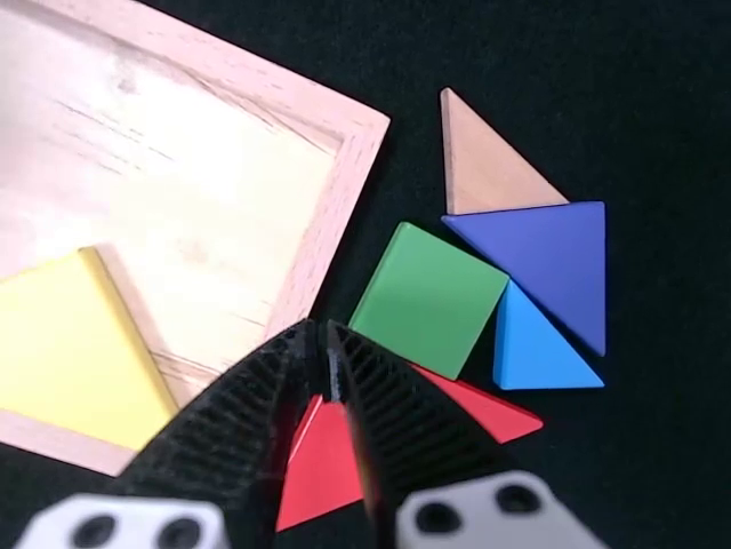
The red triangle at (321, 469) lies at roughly 15.6 centimetres from the camera.
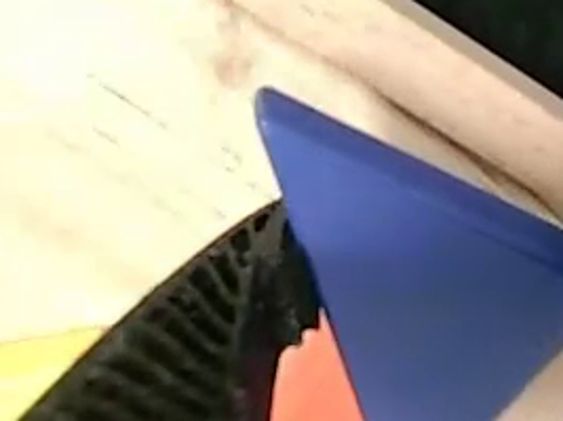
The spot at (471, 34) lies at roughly 12.0 centimetres from the camera.
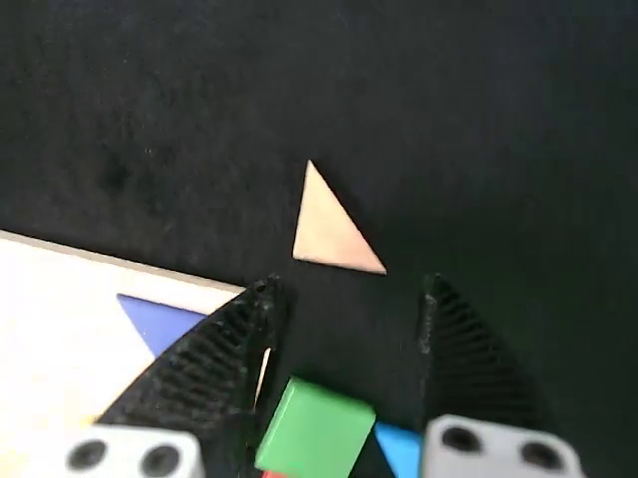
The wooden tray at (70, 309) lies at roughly 17.3 centimetres from the camera.
